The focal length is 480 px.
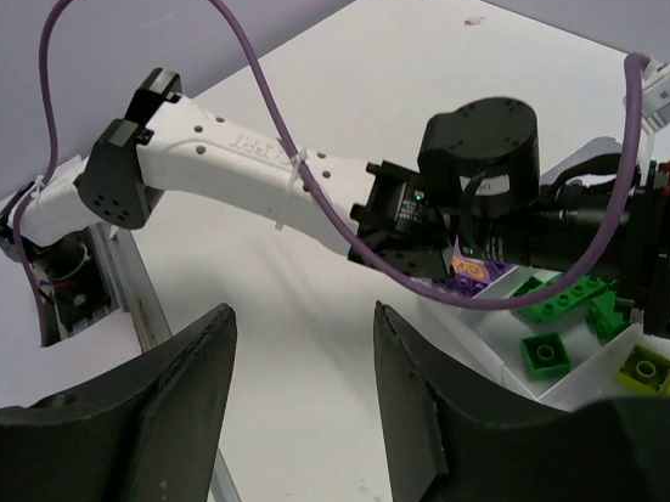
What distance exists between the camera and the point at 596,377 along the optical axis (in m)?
0.40

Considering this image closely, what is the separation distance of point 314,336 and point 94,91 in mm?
645

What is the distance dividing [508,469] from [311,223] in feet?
1.09

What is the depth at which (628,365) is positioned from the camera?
392mm

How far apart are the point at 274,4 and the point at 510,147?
79.9cm

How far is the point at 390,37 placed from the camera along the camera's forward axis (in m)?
0.84

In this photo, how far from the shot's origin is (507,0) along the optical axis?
2.552 ft

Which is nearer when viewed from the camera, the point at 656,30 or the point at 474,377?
the point at 474,377

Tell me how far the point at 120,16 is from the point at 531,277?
0.77 metres

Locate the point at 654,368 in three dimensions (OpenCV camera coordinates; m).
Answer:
(0.260, 0.096, 0.386)

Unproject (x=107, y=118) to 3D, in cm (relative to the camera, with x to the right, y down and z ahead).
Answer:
(-42.5, -24.7, 88.0)

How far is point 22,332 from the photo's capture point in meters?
0.64

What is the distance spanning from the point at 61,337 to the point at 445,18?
78.0 centimetres

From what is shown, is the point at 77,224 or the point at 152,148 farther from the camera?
the point at 77,224

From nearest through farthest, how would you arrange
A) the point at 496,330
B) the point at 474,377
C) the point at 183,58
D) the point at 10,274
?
the point at 474,377 < the point at 496,330 < the point at 10,274 < the point at 183,58

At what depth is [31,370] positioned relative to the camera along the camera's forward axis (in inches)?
23.30

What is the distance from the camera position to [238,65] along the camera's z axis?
95.2cm

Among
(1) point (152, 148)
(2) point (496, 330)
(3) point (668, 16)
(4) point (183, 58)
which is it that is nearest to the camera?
(1) point (152, 148)

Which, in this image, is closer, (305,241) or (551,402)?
(551,402)

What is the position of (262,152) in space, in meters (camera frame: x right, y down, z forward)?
(-0.056, -0.076, 0.367)

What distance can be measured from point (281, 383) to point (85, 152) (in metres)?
0.67

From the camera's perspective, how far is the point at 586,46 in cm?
67.9

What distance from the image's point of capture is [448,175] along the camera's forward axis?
12.06 inches
